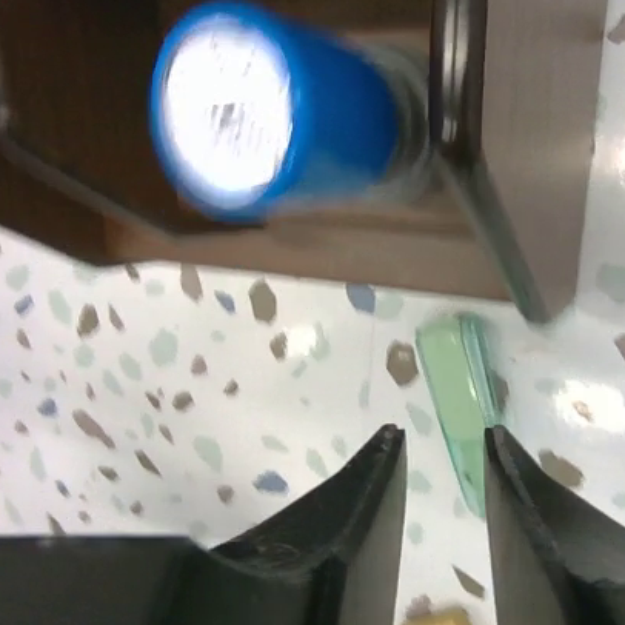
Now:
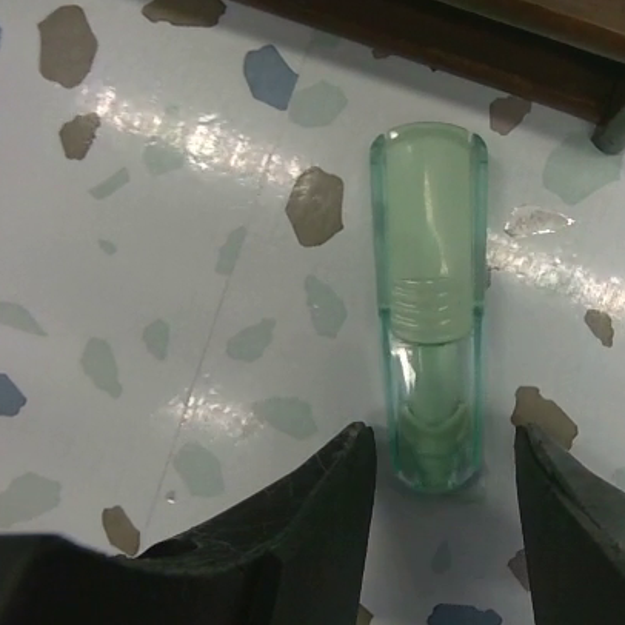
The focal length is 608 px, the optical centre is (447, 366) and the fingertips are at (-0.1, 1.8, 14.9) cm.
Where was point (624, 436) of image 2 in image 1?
[615, 475]
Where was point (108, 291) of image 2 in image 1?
[311, 424]
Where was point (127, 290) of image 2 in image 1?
[319, 422]
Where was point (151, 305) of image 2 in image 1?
[332, 428]
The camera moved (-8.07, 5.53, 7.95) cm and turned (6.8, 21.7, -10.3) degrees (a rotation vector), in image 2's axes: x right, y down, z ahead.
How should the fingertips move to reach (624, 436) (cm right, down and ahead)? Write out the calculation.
Same point in image 1: (615, 475)
Lens distortion: small
Corrected for the turn = (615, 475) rotated by (-6.8, -21.7, 10.3) degrees = (354, 556)
Shift in x = 354 - 624 = -270 px
Pixels from centre = 354 - 447 = -93 px
Depth = (focal length * move right - pixels from centre * move ahead) / shift = (608 * (-8.07) - (-93) * 7.95) / (-270) = (-4906.56 - (-739.35)) / (-270) = -4167.21 / (-270) = 15.4 cm
Right of the camera = (x - centre x) * depth / focal length = (624 - 447) * 15.4 / 608 = 4.5 cm
Down from the camera = (y - centre y) * depth / focal length = (436 - 366) * 15.4 / 608 = 1.8 cm
From the fingertips = (right, down, depth) - fingertips = (4.5, 1.8, 15.4) - (-0.1, 1.8, 14.9) = (4.6, 0.0, 0.5) cm
If I closed now, would that point be between the fingertips? maybe
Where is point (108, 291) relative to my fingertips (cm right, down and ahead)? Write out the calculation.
Same point in image 1: (311, 424)
Lens distortion: small
Corrected for the turn = (311, 424) rotated by (-6.8, -21.7, 10.3) degrees = (10, 462)
Shift in y = 462 - 291 = 171 px
Pixels from centre = 462 - 366 = 96 px
Depth = (focal length * move down - pixels from centre * move ahead) / shift = (608 * 5.53 - 96 * 7.95) / 171 = (3362.24 - 763.2) / 171 = 2599.04 / 171 = 15.2 cm
Right of the camera = (x - centre x) * depth / focal length = (108 - 447) * 15.2 / 608 = -8.5 cm
Down from the camera = (y - centre y) * depth / focal length = (291 - 366) * 15.2 / 608 = -1.9 cm
From the fingertips = (right, down, depth) - fingertips = (-8.5, -1.9, 15.2) - (-0.1, 1.8, 14.9) = (-8.4, -3.7, 0.3) cm
If I closed now, would that point be between the fingertips? no
